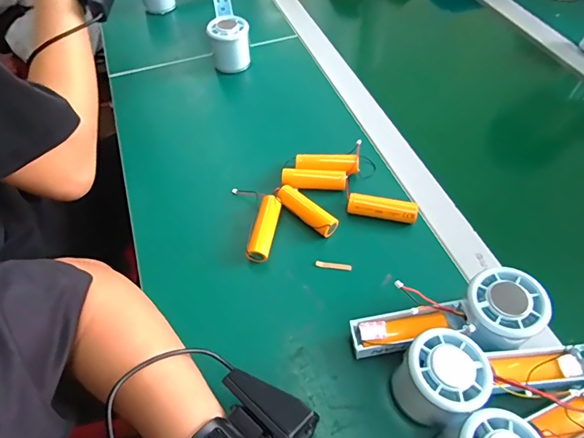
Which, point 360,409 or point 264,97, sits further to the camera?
point 264,97

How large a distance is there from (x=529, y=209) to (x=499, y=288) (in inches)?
36.85

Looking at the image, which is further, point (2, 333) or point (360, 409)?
point (360, 409)

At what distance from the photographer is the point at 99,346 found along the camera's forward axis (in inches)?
11.51

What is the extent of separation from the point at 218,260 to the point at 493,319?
0.253 meters

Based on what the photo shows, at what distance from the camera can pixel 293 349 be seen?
13.90 inches

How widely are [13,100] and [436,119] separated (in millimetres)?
1222

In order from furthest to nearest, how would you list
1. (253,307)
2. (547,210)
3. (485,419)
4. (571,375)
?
(547,210), (253,307), (571,375), (485,419)

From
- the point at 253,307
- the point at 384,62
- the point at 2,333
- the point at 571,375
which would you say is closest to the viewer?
the point at 2,333

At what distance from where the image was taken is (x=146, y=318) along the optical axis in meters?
0.309

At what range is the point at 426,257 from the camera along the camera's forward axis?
15.61 inches

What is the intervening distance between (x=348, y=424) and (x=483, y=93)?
3.716 feet

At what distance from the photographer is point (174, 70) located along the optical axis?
60.1cm

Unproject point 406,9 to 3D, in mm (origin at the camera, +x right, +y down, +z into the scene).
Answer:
(340, -621, 1183)

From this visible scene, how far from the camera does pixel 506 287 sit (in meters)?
0.313

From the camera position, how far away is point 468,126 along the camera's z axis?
1233 millimetres

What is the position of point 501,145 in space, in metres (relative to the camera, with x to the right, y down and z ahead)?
(0.612, -0.214, 1.167)

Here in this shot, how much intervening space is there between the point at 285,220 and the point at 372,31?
3.564 feet

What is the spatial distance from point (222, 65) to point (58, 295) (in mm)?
421

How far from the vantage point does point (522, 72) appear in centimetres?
106.8

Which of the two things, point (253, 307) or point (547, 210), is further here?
point (547, 210)

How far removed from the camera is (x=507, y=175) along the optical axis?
1.171 meters

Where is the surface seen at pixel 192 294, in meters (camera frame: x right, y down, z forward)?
(-0.096, 0.073, 0.386)
